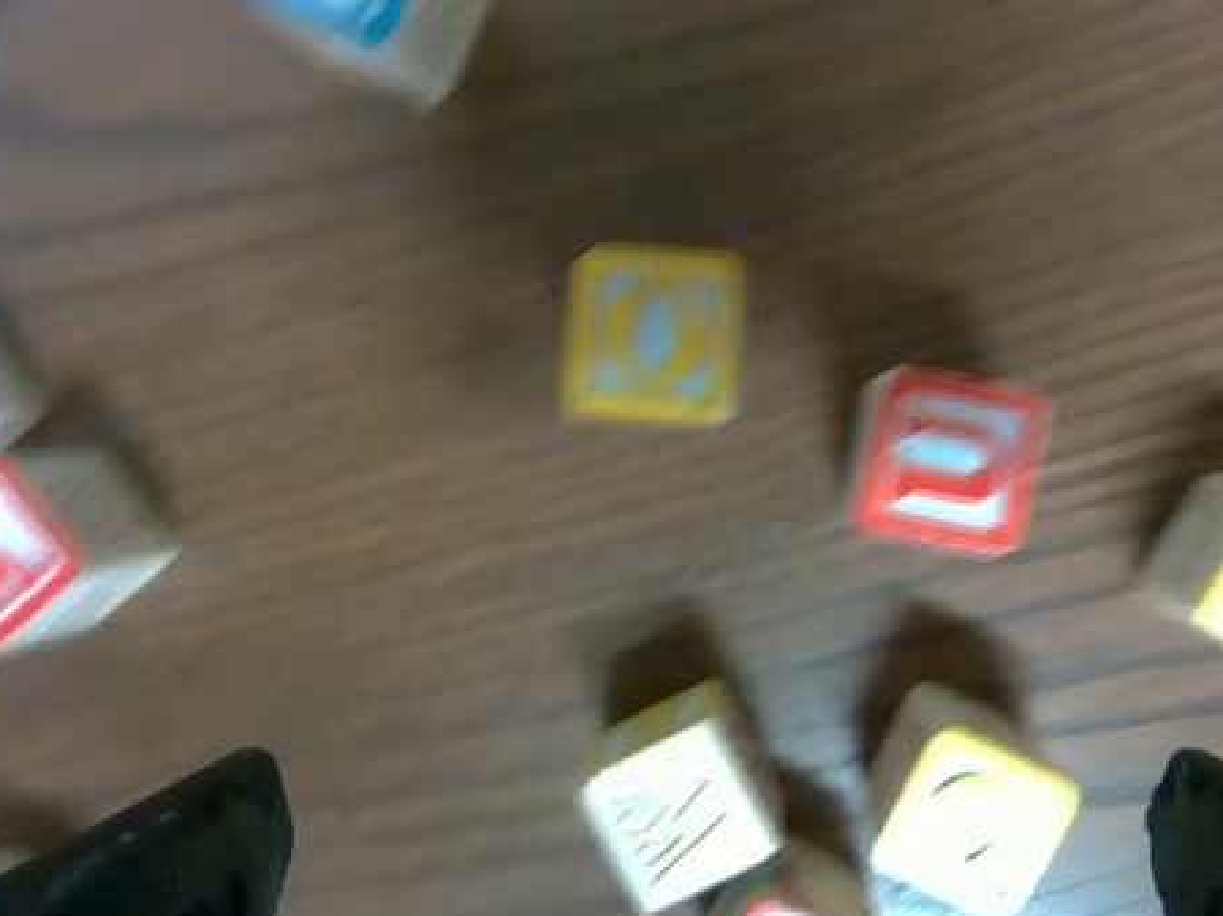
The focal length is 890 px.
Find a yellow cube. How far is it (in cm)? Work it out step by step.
Pixel: (659, 297)
Opposite edges: (570, 328), (743, 341)
Span in pixels = sqrt((743 - 570)**2 + (341 - 328)**2) = 173 px
Physical span ~ 3.3 cm
Depth = focal length * physical span / span in pixels = 890 * 3.3 / 173 = 17.0 cm
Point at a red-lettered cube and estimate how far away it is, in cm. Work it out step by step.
Pixel: (955, 430)
Opposite edges: (858, 444), (1037, 479)
Span in pixels = sqrt((1037 - 858)**2 + (479 - 444)**2) = 182 px
Physical span ~ 3.3 cm
Depth = focal length * physical span / span in pixels = 890 * 3.3 / 182 = 16.1 cm
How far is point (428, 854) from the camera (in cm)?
20.8
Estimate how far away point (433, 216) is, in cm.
19.7
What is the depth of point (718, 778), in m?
0.171
